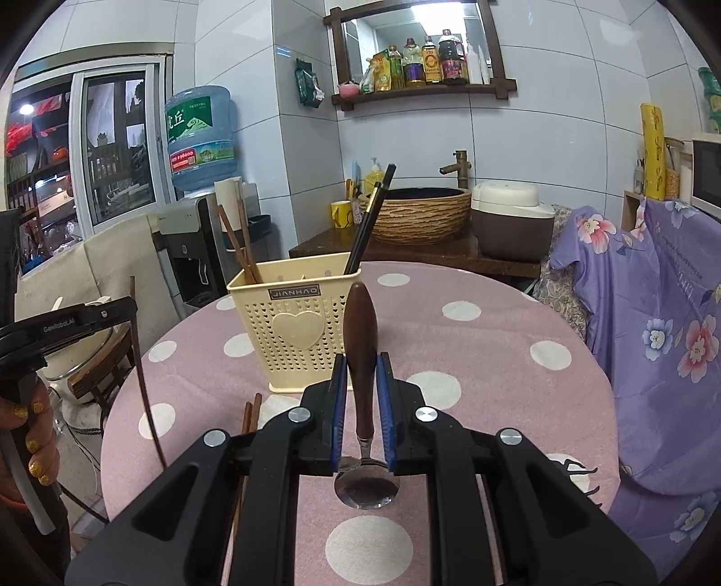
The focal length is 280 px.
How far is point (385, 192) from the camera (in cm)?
23.6
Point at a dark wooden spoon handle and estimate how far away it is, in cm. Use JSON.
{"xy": [359, 320], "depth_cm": 11.9}
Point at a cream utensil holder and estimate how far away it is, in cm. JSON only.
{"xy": [291, 316], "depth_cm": 27.9}
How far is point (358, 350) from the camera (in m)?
0.12
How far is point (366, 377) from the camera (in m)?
0.12
